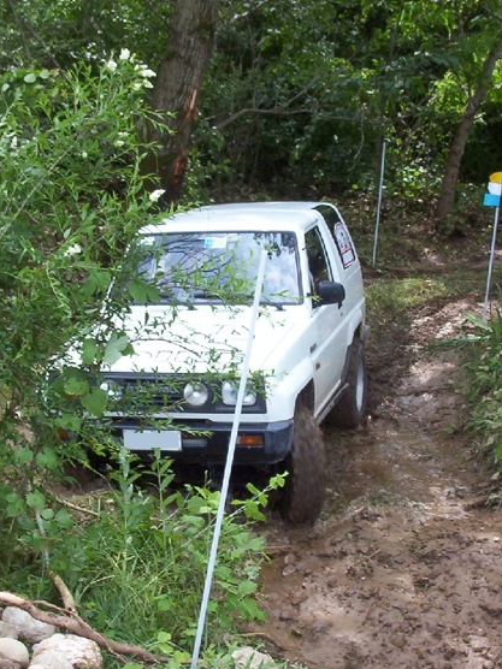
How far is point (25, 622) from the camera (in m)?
3.650
